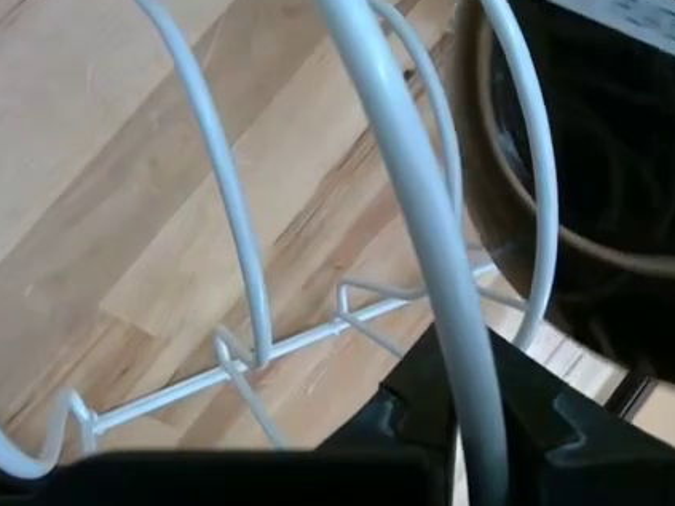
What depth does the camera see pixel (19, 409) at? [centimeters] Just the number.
26.9
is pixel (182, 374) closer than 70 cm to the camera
yes
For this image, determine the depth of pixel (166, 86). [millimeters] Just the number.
253
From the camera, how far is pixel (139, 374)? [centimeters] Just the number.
28.9
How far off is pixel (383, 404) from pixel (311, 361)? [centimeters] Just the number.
27.2
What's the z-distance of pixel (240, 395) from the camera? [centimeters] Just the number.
31.8
